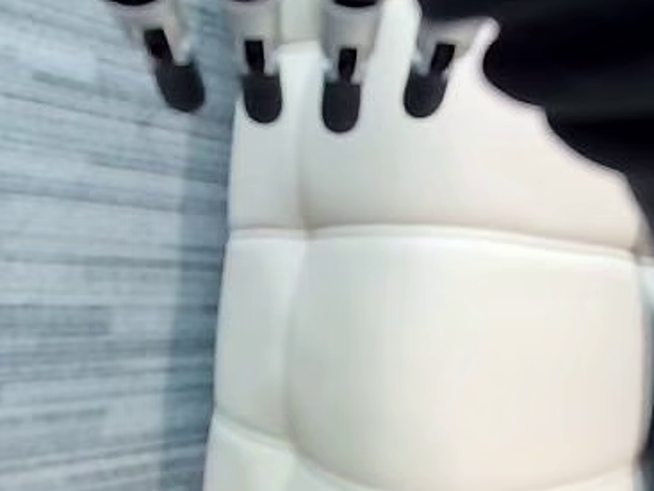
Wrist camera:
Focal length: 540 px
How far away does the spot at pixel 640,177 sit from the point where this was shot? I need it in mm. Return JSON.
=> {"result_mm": 77}
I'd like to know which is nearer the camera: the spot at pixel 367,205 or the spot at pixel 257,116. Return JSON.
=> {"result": "spot at pixel 257,116"}
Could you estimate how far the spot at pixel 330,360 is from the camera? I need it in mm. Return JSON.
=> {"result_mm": 385}
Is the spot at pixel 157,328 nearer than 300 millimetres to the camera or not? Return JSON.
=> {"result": false}
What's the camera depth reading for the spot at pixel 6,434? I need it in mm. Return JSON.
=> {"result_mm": 523}
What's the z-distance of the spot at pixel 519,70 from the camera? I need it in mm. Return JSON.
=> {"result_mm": 68}
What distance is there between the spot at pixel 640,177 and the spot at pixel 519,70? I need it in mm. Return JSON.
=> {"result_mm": 26}
